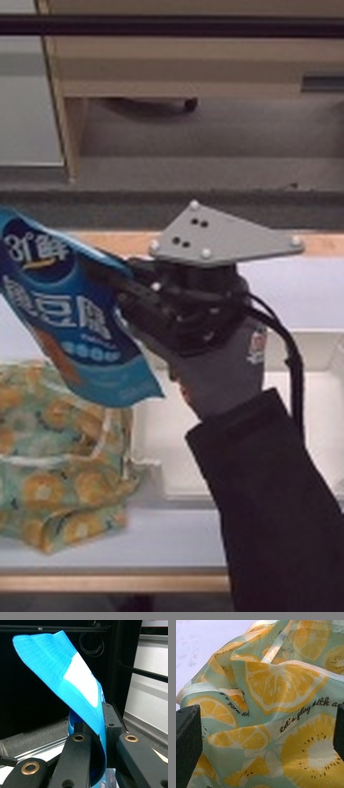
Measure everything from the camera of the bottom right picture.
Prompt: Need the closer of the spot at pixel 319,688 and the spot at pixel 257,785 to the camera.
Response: the spot at pixel 319,688

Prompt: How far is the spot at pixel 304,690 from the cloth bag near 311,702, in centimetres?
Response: 0.7cm

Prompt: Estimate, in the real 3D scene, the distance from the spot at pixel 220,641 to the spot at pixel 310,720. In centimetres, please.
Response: 29.6cm

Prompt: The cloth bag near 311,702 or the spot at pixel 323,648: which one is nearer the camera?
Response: the cloth bag near 311,702

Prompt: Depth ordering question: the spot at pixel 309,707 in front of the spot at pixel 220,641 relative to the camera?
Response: yep

